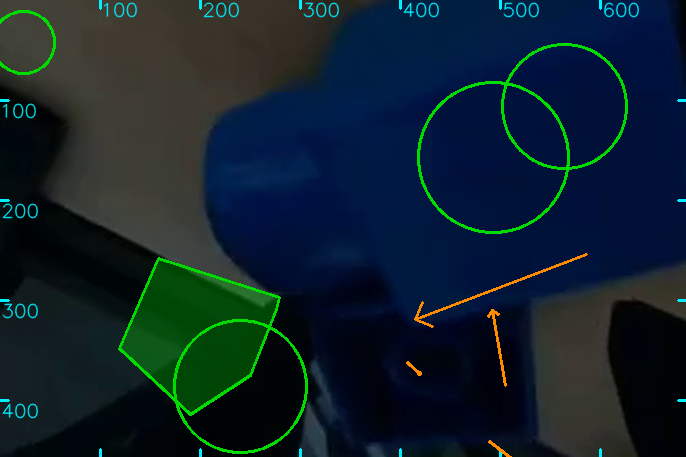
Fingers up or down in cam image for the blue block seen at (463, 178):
Up
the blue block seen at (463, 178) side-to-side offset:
0.4 cm to the left
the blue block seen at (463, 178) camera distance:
7.0 cm
